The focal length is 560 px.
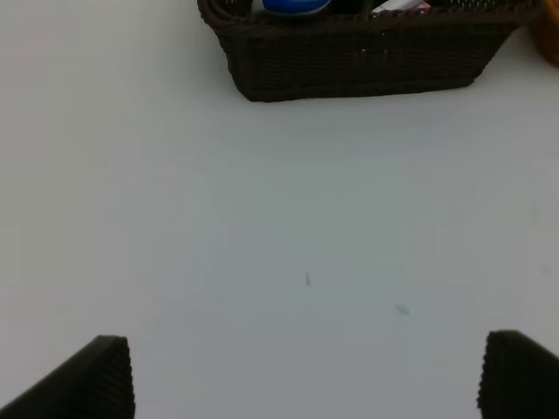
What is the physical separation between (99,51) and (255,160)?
8.11 inches

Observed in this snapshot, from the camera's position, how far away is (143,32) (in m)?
0.590

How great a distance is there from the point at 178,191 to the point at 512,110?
0.329m

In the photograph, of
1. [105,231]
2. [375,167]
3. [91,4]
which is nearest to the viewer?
[105,231]

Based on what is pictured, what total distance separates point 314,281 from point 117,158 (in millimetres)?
203

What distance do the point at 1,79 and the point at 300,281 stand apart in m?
0.347

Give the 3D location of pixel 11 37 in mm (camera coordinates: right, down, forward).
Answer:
(-267, -172, 576)

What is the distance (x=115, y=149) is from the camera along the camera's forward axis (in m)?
0.498

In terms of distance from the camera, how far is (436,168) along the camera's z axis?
501 mm

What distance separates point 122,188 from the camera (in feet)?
1.553

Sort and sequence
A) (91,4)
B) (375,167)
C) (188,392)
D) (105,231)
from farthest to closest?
(91,4)
(375,167)
(105,231)
(188,392)

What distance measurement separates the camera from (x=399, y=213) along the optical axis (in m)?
0.471

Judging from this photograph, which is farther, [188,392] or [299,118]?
[299,118]

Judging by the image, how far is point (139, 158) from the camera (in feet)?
1.617

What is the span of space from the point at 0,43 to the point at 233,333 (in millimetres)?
389

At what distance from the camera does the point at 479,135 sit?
52.7cm

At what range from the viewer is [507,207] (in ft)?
1.570

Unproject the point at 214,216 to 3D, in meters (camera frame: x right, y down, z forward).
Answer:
(-0.053, 0.005, 0.461)

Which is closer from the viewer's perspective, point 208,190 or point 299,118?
point 208,190

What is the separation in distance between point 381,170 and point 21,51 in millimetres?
369

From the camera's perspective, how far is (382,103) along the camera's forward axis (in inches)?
21.50

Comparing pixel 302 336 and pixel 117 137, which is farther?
pixel 117 137

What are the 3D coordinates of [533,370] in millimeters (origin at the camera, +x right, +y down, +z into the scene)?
(44, 28, 99)
